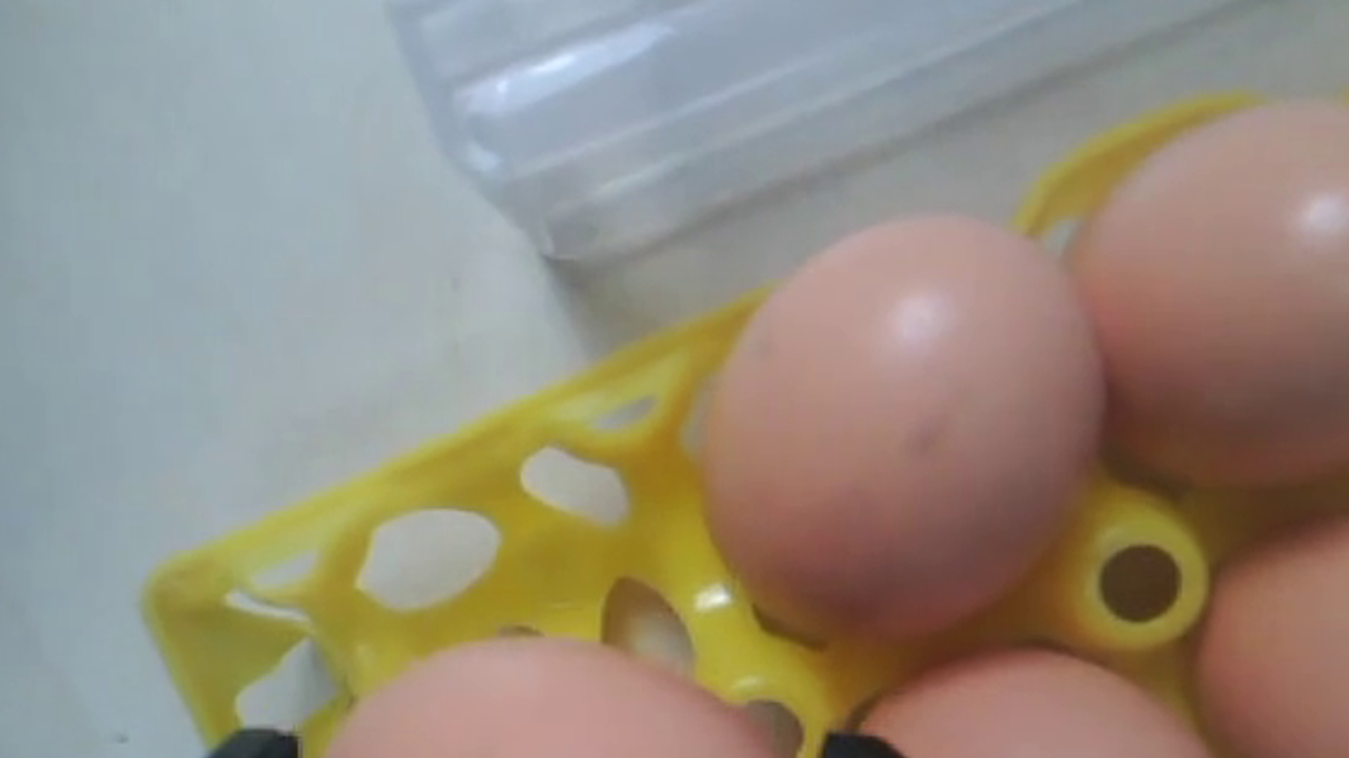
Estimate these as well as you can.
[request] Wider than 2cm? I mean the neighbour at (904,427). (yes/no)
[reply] yes
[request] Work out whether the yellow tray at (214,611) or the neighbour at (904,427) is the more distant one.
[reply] the yellow tray
